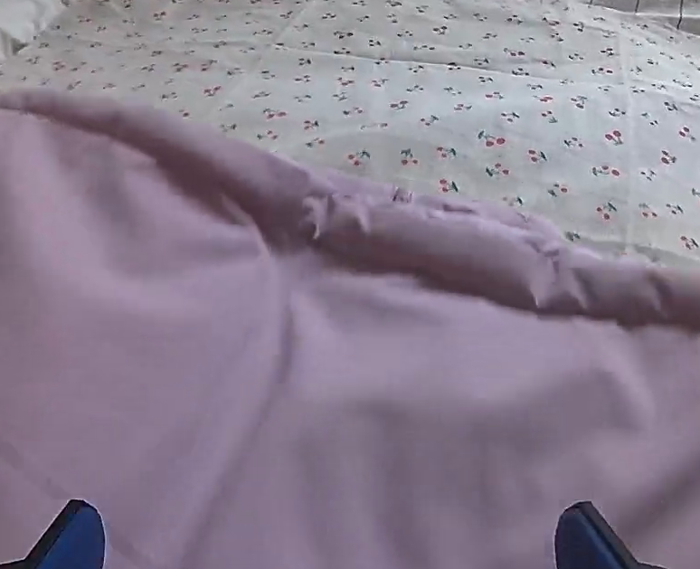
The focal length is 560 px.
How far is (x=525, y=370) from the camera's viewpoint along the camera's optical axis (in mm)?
210

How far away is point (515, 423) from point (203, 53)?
0.391 metres

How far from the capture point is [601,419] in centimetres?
20.1

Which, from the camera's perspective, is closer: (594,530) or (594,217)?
(594,530)

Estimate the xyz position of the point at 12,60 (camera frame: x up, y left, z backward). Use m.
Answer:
(0.261, 0.366, -0.500)

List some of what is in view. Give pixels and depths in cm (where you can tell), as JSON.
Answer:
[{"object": "cherry-print sheet", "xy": [554, 124], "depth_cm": 38.3}, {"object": "lilac garment", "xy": [328, 450], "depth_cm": 19.4}, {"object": "bed", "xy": [509, 61]}]

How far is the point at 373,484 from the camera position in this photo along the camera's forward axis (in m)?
0.188

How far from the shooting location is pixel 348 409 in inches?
7.98

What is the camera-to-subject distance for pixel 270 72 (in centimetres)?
40.5

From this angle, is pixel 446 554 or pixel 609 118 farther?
pixel 609 118

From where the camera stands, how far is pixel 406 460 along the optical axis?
0.633 feet

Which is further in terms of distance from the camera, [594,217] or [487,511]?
[594,217]

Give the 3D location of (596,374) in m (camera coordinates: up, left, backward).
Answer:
(-0.034, -0.100, -0.209)

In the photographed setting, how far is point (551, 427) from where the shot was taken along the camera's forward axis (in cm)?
19.9

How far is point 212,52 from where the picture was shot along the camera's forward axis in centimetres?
43.6

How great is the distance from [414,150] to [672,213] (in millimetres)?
179

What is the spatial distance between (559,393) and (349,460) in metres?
0.086

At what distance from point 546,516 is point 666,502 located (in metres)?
0.050
